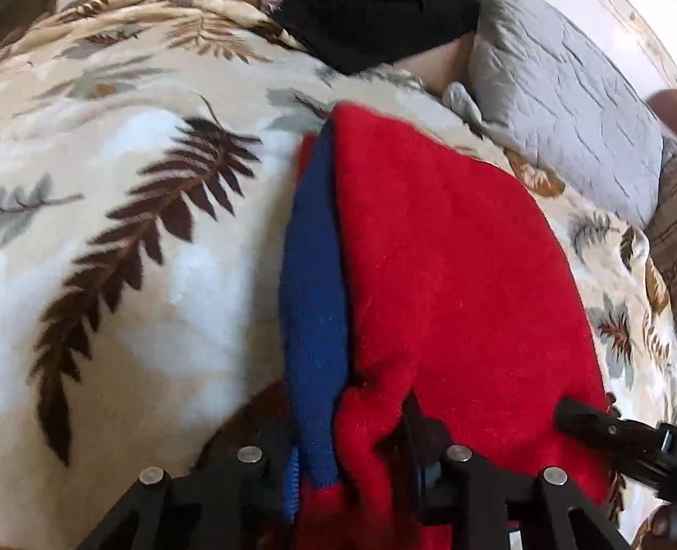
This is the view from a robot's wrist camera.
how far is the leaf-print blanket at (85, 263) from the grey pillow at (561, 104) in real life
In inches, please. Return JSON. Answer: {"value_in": 22.9}
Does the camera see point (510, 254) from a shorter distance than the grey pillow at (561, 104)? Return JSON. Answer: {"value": true}
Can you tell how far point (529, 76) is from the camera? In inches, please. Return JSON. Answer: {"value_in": 13.7}
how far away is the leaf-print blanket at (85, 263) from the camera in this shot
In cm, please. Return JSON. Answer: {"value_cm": 11.2}
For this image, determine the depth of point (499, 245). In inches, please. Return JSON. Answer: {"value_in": 6.7}
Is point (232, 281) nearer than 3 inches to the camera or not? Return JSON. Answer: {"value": false}
